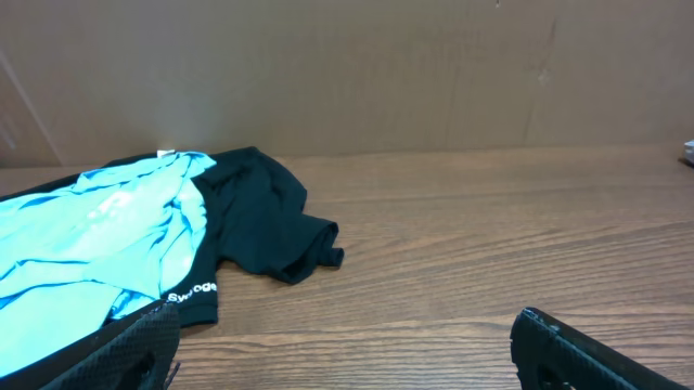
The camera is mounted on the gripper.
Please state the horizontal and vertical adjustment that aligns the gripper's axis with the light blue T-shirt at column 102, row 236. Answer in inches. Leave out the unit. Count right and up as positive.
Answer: (-10, -5)
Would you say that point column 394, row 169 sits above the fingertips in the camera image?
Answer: yes
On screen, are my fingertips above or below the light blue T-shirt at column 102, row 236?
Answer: below
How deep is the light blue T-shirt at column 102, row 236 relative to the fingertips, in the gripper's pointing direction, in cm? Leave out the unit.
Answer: 24
